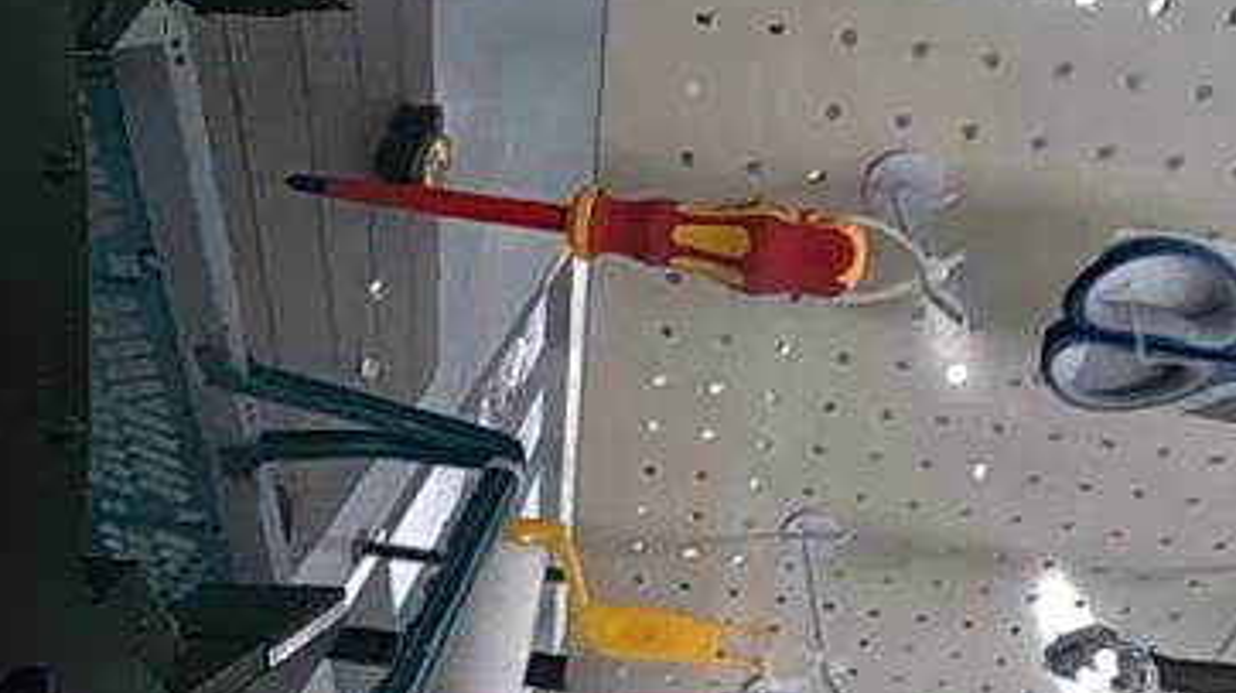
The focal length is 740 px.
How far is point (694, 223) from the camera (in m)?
0.25
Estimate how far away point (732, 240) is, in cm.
24.7
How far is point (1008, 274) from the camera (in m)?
0.34
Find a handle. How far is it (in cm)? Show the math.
Position in the image: (763, 247)
Edge pixels: (568, 232), (864, 255)
Span in pixels = √((864 - 568)² + (255 - 232)²) = 297 px
Real span ≈ 9.9 cm
Distance from the camera = focal length · real span / span in pixels = 740 · 9.9 / 297 = 24.7 cm
